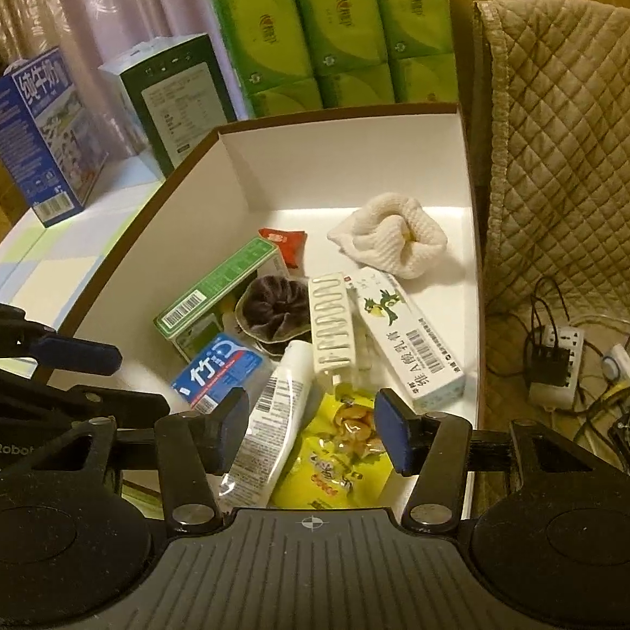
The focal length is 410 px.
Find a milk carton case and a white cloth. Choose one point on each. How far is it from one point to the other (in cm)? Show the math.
Milk carton case: pixel (36, 121), depth ≈ 48.7 cm
White cloth: pixel (389, 234), depth ≈ 31.1 cm
Difference across the image ≈ 54.4 cm
Depth difference = 48.7 − 31.1 = 17.6 cm
Straight-line distance = √(difference across the image² + depth difference²) = √(54.4² + 17.6²) = 57.2 cm
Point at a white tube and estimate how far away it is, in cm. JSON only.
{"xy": [274, 418], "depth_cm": 26.9}
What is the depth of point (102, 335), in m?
0.262
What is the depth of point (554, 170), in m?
0.475
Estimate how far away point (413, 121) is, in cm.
33.9
